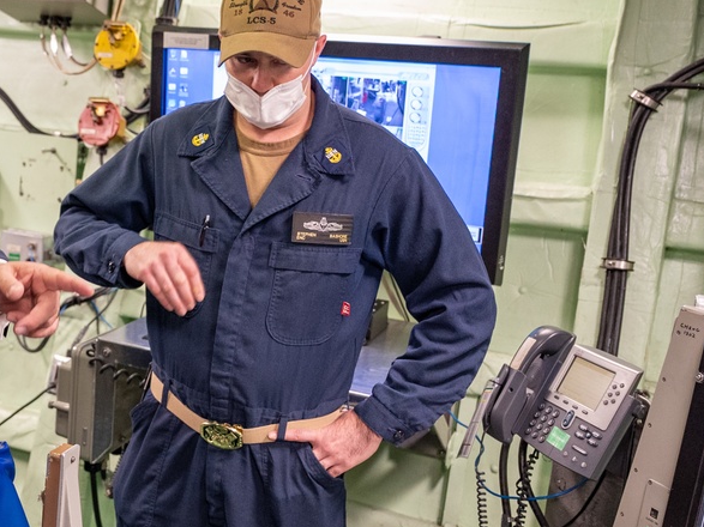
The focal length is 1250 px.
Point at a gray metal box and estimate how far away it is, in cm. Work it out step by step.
Position in the image: (102, 389)
Opposite edges: (83, 459), (133, 321)
Span in pixels = sqrt((133 - 83)**2 + (459 - 321)**2) = 147 px
Actual span ~ 34.4 cm
Distance from the camera = focal length * actual span / span in pixels = 1250 * 34.4 / 147 = 292.5 cm
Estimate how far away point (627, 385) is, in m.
2.083
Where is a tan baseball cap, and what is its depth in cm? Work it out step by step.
Position in the image: (270, 16)
Opposite edges: (221, 17), (319, 14)
Span in pixels = sqrt((319 - 221)**2 + (17 - 14)**2) = 98 px
Actual span ~ 17.1 cm
Distance from the camera = focal length * actual span / span in pixels = 1250 * 17.1 / 98 = 218.1 cm
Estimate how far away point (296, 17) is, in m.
2.167
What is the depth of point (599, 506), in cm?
221.7
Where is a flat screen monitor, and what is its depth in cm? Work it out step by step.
Position in the image: (398, 100)
Opposite edges: (154, 35), (517, 143)
Span in pixels = sqrt((517 - 154)**2 + (143 - 35)**2) = 379 px
Actual span ~ 81.1 cm
Distance from the camera = focal length * actual span / span in pixels = 1250 * 81.1 / 379 = 267.5 cm
